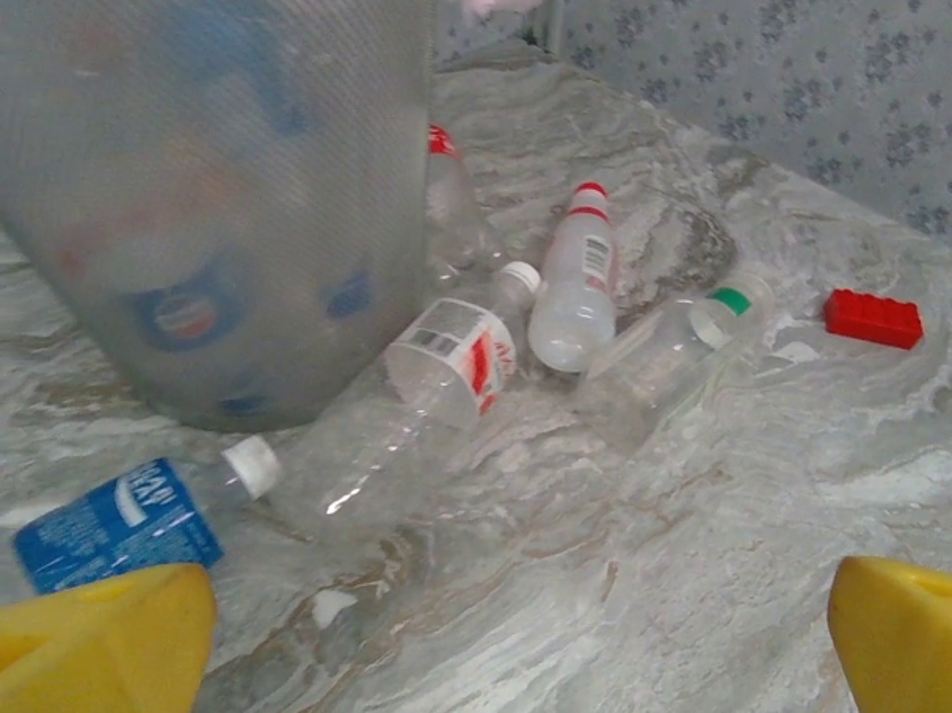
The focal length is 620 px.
**Question:** So if I just push forward from here, do I pass within 4 centimetres of the red-and-white label @ 452,342?
a. Yes b. No
**Answer:** b

**Question:** Compared with the jaws, is the blue-labelled bottle @ 118,525 on the left or the right?
a. left b. right
**Answer:** a

**Question:** What is the depth gap between the gripper fingertips and the blue-labelled bottle @ 118,525, along the approach direction only?
a. 9 centimetres b. 15 centimetres c. 6 centimetres
**Answer:** b

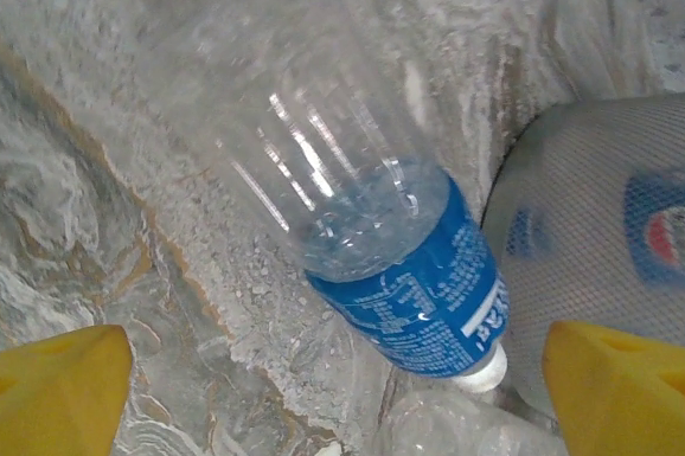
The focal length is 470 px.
**Question:** So if I just push forward from here, do I pass within 2.1 centimetres of the blue-label bottle @ 410,280?
a. No b. Yes
**Answer:** a

**Question:** Compared with the jaws, is the bin @ 606,220 on the left or the right?
a. right b. left
**Answer:** a

**Question:** What is the depth gap between the gripper fingertips and the blue-label bottle @ 410,280, along the approach direction only?
a. 3 centimetres b. 6 centimetres c. 23 centimetres d. 12 centimetres
**Answer:** b

